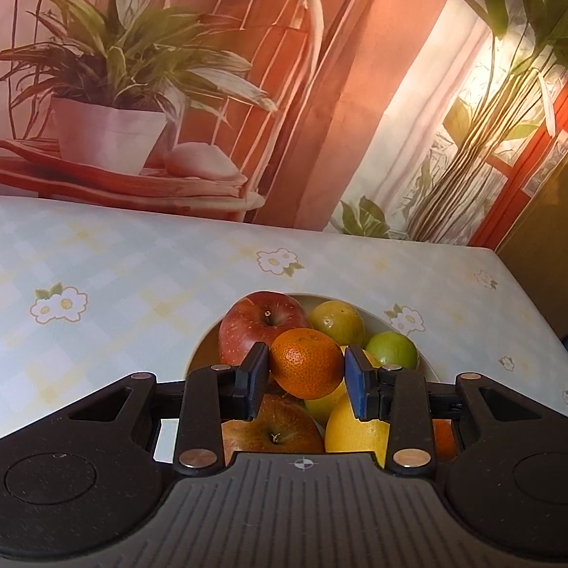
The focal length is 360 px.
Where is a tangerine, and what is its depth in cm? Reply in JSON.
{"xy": [306, 363], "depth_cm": 13.7}
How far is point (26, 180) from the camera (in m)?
0.356
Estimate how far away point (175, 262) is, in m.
0.298
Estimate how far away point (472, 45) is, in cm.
37.2
